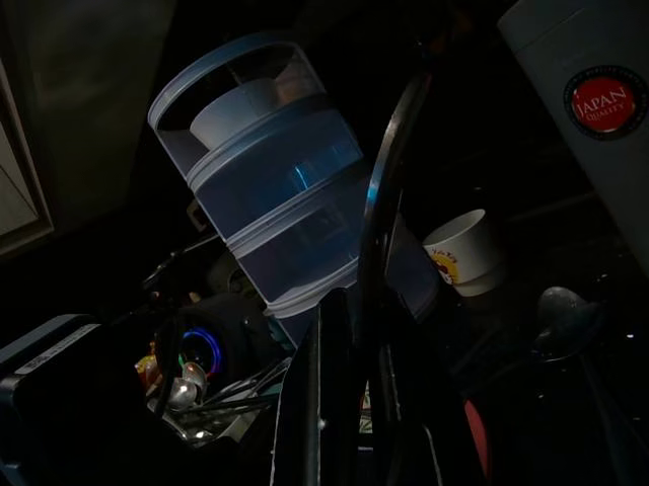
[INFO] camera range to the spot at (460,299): 532 mm.
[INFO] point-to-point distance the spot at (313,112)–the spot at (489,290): 314 mm.
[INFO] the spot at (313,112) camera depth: 524 mm.
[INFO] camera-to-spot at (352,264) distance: 498 mm.
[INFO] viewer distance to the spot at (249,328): 660 mm.
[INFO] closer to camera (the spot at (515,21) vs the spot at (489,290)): The spot at (515,21).
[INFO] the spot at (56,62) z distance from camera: 667 mm.
